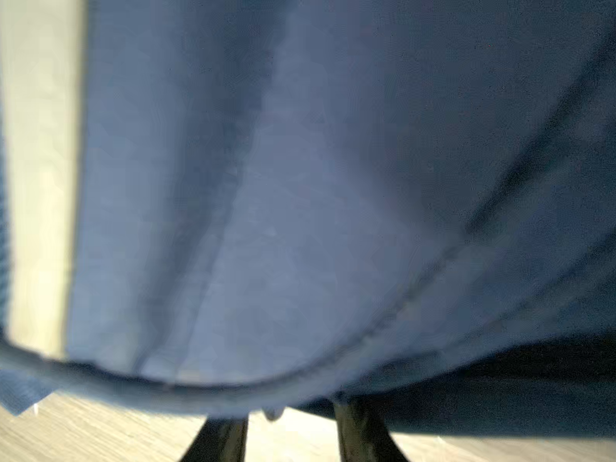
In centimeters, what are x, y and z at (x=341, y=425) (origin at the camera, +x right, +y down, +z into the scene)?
(1.0, 5.8, 8.3)

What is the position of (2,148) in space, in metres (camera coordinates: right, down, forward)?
(-0.051, -0.013, 0.041)

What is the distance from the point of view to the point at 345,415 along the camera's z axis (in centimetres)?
7.8

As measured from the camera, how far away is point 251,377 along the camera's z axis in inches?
2.88

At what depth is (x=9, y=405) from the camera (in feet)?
0.459

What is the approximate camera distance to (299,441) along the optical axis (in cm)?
11.9

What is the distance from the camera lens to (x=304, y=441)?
0.119 metres

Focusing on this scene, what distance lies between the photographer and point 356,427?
67mm

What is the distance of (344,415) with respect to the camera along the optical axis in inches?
3.09

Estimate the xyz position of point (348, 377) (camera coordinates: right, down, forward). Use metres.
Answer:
(0.012, 0.041, 0.077)

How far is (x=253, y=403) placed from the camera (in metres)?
0.073

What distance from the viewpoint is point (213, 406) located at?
6.7 centimetres
